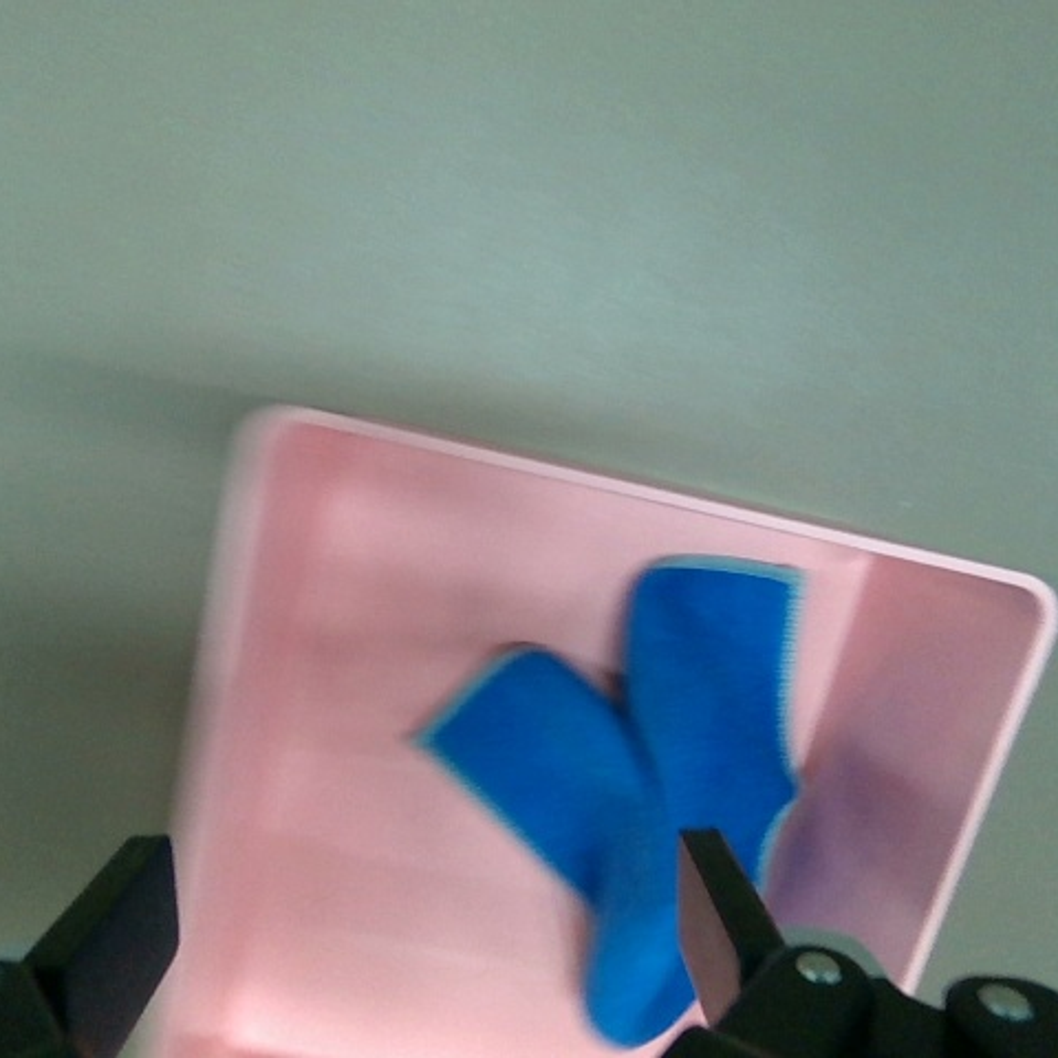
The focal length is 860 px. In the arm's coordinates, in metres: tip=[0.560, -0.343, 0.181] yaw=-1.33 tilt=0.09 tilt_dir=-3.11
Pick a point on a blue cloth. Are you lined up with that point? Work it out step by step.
Blue cloth: at (596, 781)
Going straight down, the gripper lands at: (462, 588)
Error right in the picture: about 0.053 m
Error up in the picture: about -0.075 m
Picture right, in the arm's axes = (cos(yaw), sin(yaw)) = (cos(-1.33), sin(-1.33)) = (0.238, -0.971)
Picture up, in the arm's axes = (-sin(yaw), cos(yaw)) = (0.971, 0.238)
Move = error right * picture right + error up * picture up = 0.053 * (0.238, -0.971) + (-0.075) * (0.971, 0.238) = (-0.060, -0.069) m
Goal = tip + move = (0.560, -0.343) + (-0.060, -0.069) = (0.500, -0.412) m
Distance to move = sqrt((-0.060)^2 + (-0.069)^2) = 0.091 m
Lined up (within 0.02 m)? 0.091 >= 0.02, so no
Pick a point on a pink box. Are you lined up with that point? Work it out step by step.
Pink box: at (371, 920)
Going straight down, the gripper lands at: (462, 588)
Error right in the picture: about -0.043 m
Error up in the picture: about -0.153 m
Picture right, in the arm's axes = (cos(yaw), sin(yaw)) = (cos(-1.33), sin(-1.33)) = (0.238, -0.971)
Picture up, in the arm's axes = (-sin(yaw), cos(yaw)) = (0.971, 0.238)
Move = error right * picture right + error up * picture up = -0.043 * (0.238, -0.971) + (-0.153) * (0.971, 0.238) = (-0.159, 0.005) m
Goal = tip + move = (0.560, -0.343) + (-0.159, 0.005) = (0.401, -0.338) m
Distance to move = sqrt((-0.159)^2 + 0.005^2) = 0.159 m
Lined up (within 0.02 m)? 0.159 >= 0.02, so no
